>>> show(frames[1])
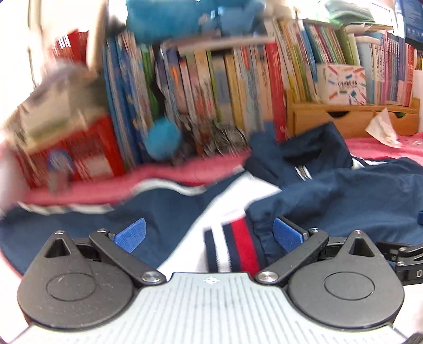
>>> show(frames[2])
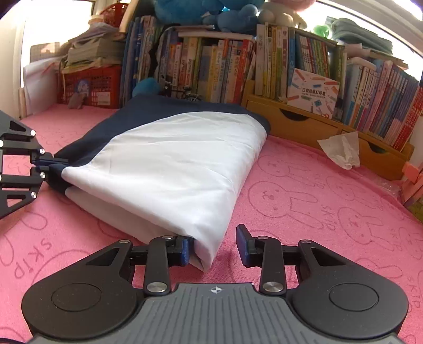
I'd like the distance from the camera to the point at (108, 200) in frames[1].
31.9 cm.
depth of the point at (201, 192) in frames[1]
26.7 cm.
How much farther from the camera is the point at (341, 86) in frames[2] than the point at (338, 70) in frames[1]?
6.1 cm.
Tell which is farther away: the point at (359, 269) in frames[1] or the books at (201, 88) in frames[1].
The books at (201, 88) in frames[1].
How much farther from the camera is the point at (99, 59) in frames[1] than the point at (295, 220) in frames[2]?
8.5 cm.
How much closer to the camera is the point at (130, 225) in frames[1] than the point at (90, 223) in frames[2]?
5.2 cm.
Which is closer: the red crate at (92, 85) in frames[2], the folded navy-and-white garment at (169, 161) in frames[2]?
The folded navy-and-white garment.
